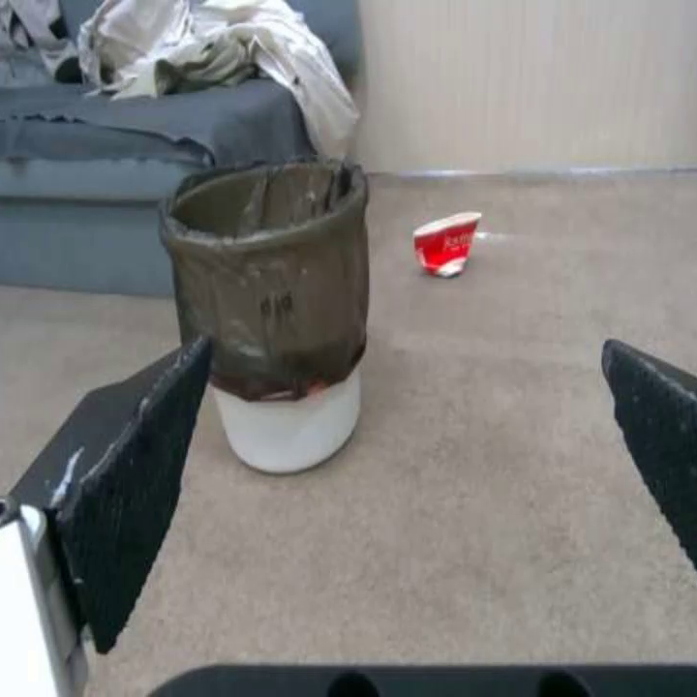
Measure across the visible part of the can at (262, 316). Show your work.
Real size: about 21.9 cm
Edge pixels: (179, 318), (366, 315)
Apparent size = sqrt((366 - 179)^2 + (318 - 315)^2) = 187 px
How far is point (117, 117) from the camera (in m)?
0.918
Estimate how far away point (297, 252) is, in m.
0.482
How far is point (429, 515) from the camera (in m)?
0.538
